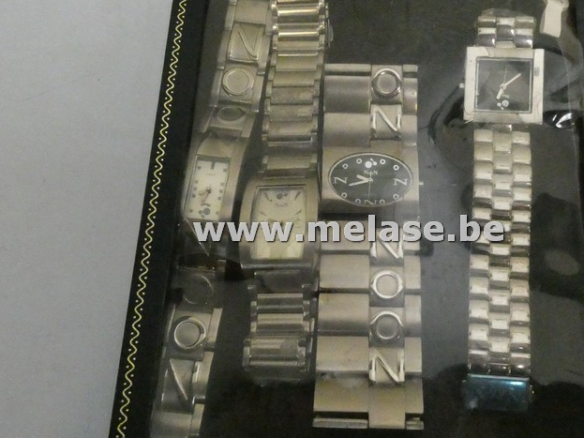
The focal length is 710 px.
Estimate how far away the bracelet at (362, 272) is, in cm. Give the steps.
Edges: (368, 65), (366, 429)
Actual span ≈ 11.6 cm
Span in the image = √((368 - 366)² + (429 - 65)²) = 364 px
Depth = focal length × actual span / span in the image = 710 × 11.6 / 364 = 22.6 cm
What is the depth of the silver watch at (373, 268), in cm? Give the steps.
Edges: (368, 66), (366, 429)
Actual span ≈ 11.6 cm
Span in the image = √((368 - 366)² + (429 - 66)²) = 363 px
Depth = focal length × actual span / span in the image = 710 × 11.6 / 363 = 22.7 cm
